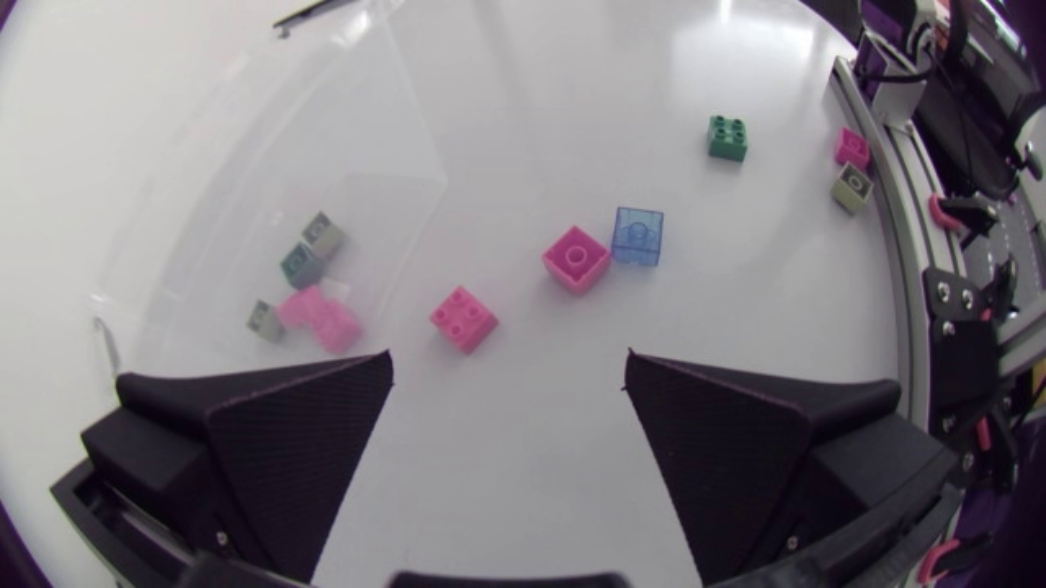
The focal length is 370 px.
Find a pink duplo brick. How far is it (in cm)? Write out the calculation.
Position in the image: (463, 319)
Edges: (443, 302), (483, 339)
Size in pixels = √((483 − 443)² + (339 − 302)²) = 54 px
Actual size ≈ 3.5 cm
Depth = focal length × actual size / size in pixels = 370 × 3.5 / 54 = 24.0 cm
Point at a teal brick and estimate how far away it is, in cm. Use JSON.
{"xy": [728, 136], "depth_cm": 24.7}
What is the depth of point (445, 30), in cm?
48.6
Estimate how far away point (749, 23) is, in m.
0.343
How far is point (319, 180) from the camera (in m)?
0.177
